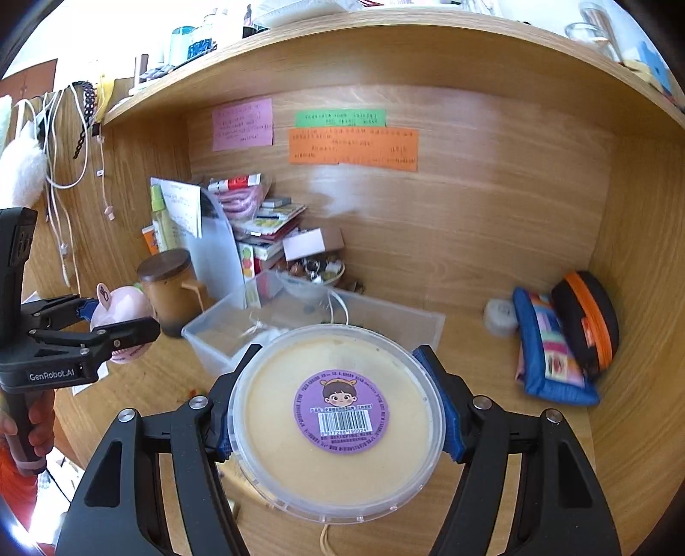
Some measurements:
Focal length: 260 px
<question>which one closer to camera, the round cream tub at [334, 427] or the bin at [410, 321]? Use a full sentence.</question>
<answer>The round cream tub at [334, 427] and the bin at [410, 321] differ in depth, and the closer of them is the round cream tub.</answer>
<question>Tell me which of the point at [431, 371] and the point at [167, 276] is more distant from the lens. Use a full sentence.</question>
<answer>For the point at [431, 371] versus the point at [167, 276], the deeper object is the point at [167, 276].</answer>
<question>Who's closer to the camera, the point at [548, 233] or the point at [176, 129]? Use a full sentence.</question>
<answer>Of the point at [548, 233] and the point at [176, 129], the camera is closer to the point at [548, 233].</answer>
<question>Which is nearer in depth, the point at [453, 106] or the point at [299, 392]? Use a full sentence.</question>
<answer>Between the point at [453, 106] and the point at [299, 392], the lens is nearest to the point at [299, 392].</answer>
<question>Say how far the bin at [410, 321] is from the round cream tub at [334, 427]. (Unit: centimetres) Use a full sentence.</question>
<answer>The bin at [410, 321] and the round cream tub at [334, 427] are 24 centimetres apart.</answer>
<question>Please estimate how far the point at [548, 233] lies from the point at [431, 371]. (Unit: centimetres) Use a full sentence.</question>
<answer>The distance of the point at [548, 233] from the point at [431, 371] is about 36 centimetres.</answer>
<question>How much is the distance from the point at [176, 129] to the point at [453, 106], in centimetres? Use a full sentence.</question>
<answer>As the crow flies, the point at [176, 129] to the point at [453, 106] is 51 centimetres.</answer>
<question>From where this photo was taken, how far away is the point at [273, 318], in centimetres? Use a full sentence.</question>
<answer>The estimated depth of the point at [273, 318] from the camera is 38 centimetres.</answer>
